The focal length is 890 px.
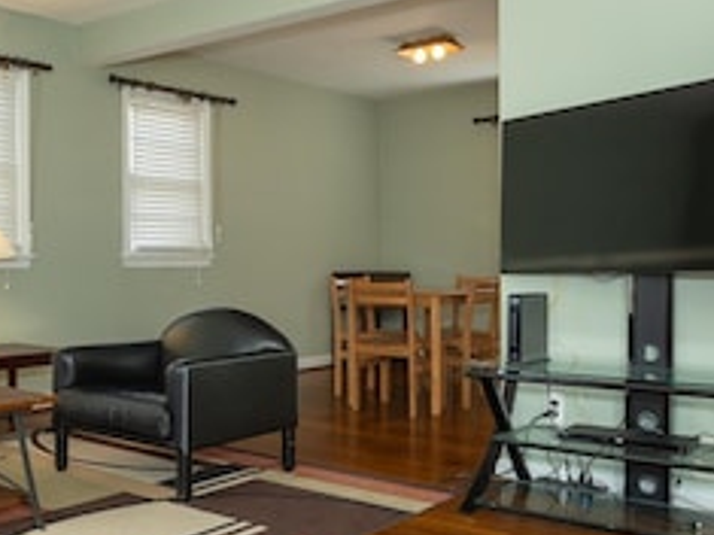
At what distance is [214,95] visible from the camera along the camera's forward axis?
6.90m

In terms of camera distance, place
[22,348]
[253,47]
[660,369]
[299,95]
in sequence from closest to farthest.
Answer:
1. [660,369]
2. [22,348]
3. [253,47]
4. [299,95]

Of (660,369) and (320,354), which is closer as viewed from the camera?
(660,369)

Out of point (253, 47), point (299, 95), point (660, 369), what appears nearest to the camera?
point (660, 369)

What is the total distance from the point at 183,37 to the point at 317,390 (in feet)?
9.22

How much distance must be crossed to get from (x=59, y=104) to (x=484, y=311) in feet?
12.6

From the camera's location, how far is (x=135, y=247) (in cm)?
629

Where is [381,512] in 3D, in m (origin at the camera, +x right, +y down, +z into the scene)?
(0.08, 0.97, 3.58)

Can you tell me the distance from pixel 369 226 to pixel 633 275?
17.3 ft

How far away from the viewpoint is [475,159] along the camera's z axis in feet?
27.1

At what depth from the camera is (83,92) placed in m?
5.92

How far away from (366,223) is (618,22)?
502 centimetres

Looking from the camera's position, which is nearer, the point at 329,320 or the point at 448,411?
the point at 448,411

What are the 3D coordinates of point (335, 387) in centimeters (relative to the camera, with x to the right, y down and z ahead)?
(-19, 88, 662)

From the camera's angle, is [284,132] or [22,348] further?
[284,132]

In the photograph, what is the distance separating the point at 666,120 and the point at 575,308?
0.91 meters

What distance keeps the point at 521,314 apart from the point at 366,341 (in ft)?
8.11

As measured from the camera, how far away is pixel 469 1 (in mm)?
5685

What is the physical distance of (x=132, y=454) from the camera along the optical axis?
4.56 m

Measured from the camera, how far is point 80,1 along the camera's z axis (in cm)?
532

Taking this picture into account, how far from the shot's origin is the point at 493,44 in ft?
22.0

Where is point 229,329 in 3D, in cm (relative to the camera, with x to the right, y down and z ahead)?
(-66, 31, 442)

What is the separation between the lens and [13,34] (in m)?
5.45
